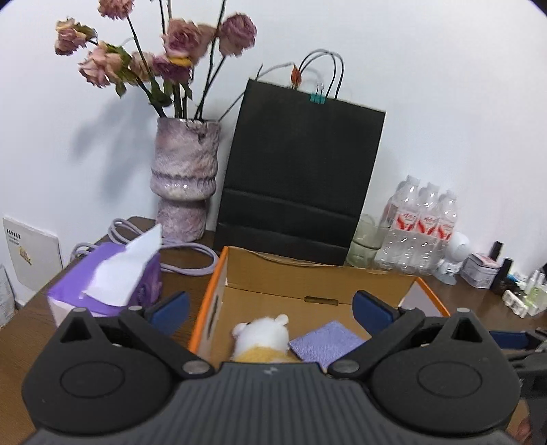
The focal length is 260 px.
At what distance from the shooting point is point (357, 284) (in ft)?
1.298

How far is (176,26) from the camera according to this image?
0.830ft

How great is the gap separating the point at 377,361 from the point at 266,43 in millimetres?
583

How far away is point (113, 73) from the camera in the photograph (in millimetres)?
283

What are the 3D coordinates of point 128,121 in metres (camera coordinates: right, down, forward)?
(-0.350, -0.264, 0.514)

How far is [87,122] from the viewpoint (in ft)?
1.674

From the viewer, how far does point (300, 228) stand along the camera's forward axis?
474mm

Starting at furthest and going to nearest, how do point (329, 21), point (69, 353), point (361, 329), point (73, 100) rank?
point (73, 100)
point (329, 21)
point (361, 329)
point (69, 353)

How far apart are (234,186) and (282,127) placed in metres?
0.136

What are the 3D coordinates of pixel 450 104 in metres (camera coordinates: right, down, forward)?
(0.444, -0.310, 0.465)

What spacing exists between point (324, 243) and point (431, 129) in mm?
391

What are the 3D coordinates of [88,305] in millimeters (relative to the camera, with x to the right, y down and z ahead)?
(-183, 76, 199)

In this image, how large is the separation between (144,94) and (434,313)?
28.89 inches

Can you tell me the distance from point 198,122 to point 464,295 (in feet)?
2.391

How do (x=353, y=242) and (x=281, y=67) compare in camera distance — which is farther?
(x=353, y=242)

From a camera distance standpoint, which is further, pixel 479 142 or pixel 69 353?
pixel 479 142

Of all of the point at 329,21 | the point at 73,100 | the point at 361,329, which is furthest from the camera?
the point at 73,100

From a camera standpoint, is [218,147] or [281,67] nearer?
[281,67]

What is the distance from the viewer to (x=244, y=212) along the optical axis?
464 millimetres

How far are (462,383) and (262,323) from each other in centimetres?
24.6

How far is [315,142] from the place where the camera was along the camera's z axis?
426 mm

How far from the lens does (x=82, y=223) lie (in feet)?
2.012

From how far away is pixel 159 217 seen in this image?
490 mm
